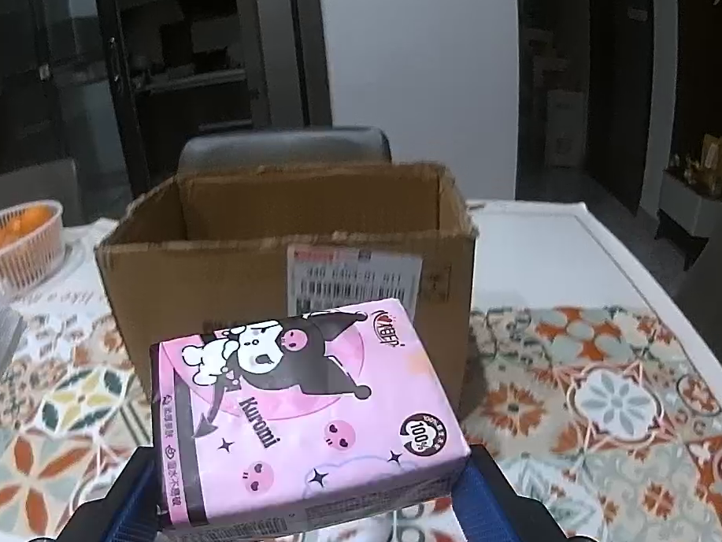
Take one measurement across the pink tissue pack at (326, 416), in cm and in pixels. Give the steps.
Physical size ~ 6.6 cm
Endpoints: (157, 450), (444, 394)
Size in pixels = sqrt((444 - 157)**2 + (450 - 394)**2) = 292 px
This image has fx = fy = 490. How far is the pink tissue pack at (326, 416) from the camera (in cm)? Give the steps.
Depth = focal length * physical size / size in pixels = 490 * 6.6 / 292 = 11.1 cm
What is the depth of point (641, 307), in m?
0.42
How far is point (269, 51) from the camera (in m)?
1.47
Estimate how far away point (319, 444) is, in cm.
10.2
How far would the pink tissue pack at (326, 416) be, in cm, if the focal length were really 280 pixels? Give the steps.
Depth = focal length * physical size / size in pixels = 280 * 6.6 / 292 = 6.3 cm
